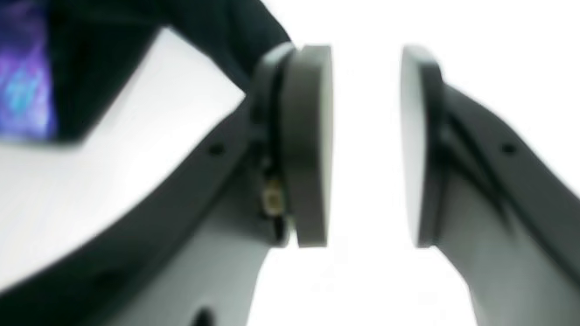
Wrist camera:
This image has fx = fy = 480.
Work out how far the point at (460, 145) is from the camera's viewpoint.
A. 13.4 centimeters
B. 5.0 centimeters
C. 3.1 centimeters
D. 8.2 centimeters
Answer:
D
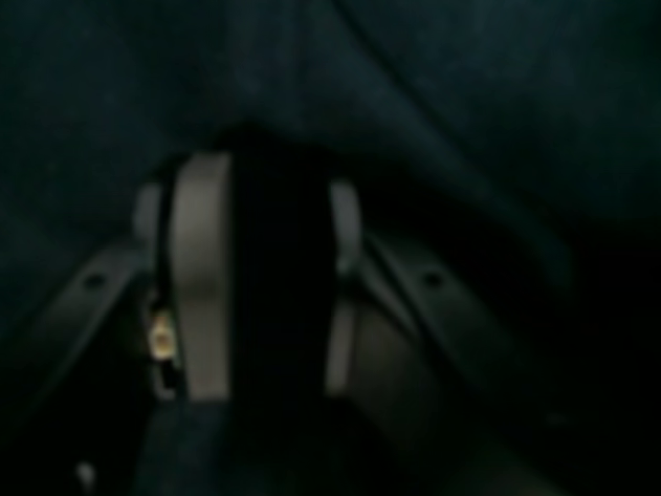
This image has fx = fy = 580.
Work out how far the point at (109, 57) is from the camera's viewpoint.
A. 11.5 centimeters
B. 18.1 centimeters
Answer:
A
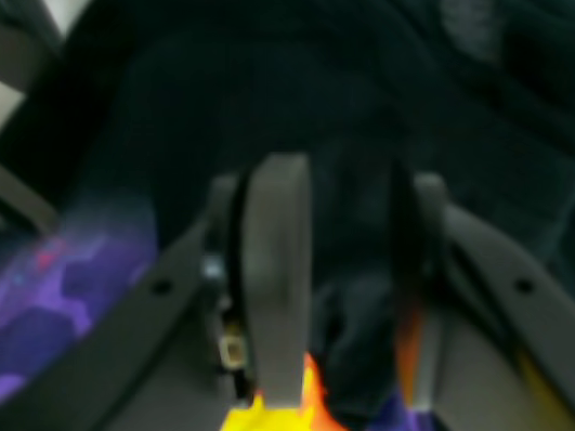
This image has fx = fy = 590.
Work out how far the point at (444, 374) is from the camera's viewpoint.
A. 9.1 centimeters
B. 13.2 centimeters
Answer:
A
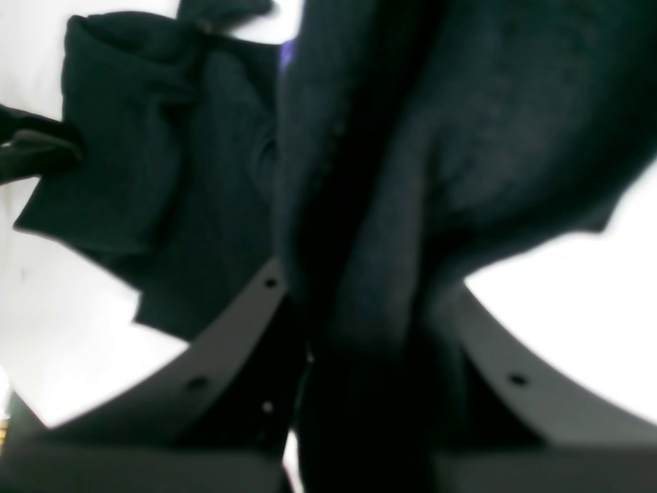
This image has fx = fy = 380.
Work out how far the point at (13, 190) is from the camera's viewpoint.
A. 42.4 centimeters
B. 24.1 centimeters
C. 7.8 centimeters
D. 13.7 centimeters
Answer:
A
